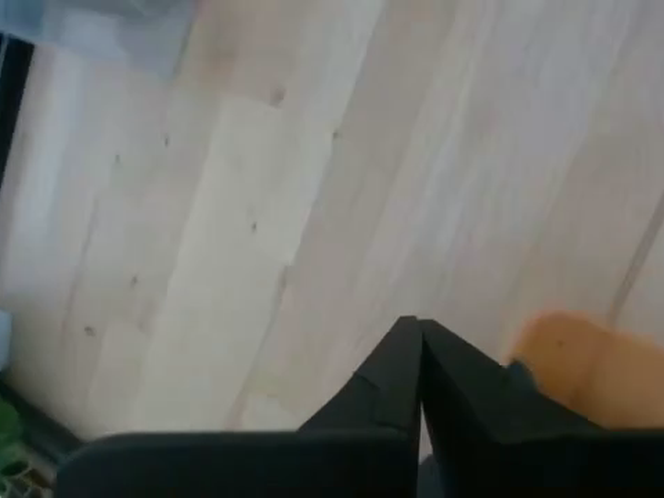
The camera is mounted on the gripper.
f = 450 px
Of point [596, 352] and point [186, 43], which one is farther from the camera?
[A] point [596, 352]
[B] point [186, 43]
B

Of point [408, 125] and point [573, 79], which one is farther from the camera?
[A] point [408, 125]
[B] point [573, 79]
A

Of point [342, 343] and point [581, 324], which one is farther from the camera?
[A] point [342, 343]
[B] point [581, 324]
A

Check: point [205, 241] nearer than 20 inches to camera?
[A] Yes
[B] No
A

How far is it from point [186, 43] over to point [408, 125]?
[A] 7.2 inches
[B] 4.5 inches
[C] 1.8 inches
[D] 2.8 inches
A

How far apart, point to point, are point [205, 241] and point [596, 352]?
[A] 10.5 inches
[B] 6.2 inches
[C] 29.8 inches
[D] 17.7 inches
A

